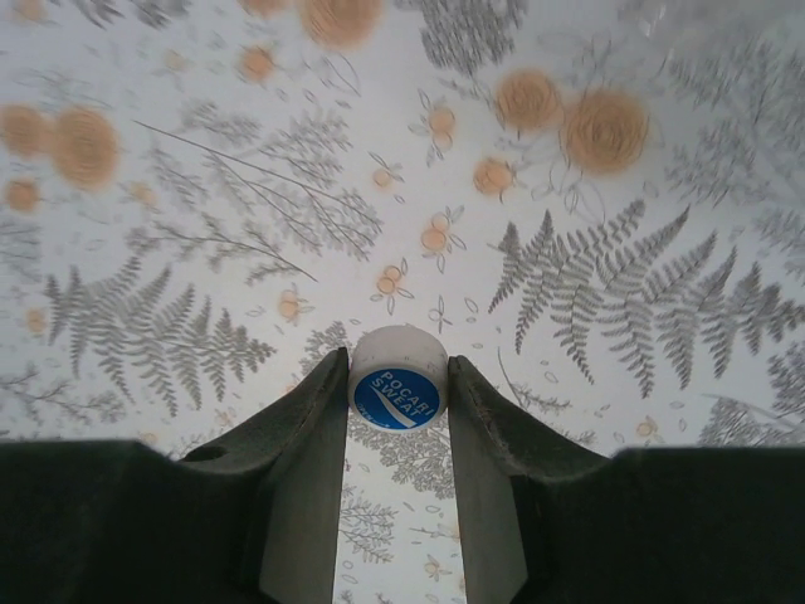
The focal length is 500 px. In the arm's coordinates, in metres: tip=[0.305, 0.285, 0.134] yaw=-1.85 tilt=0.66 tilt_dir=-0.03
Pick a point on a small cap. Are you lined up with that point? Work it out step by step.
Small cap: pixel (398, 379)
Going straight down, the gripper lands at: (399, 363)
Error right in the image: about 0.002 m
Error up in the image: about 0.001 m
Image right, in the arm's axes = (cos(yaw), sin(yaw)) = (cos(-1.85), sin(-1.85)) = (-0.276, -0.961)
Image up, in the arm's axes = (-sin(yaw), cos(yaw)) = (0.961, -0.276)
Move = error right * image right + error up * image up = 0.002 * (-0.276, -0.961) + 0.001 * (0.961, -0.276) = (0.000, -0.002) m
Goal = tip + move = (0.305, 0.285) + (0.000, -0.002) = (0.305, 0.283) m
Length of the move = sqrt(0.000^2 + (-0.002)^2) = 0.002 m
Lined up (within 0.02 m)? 0.002 < 0.02, so yes
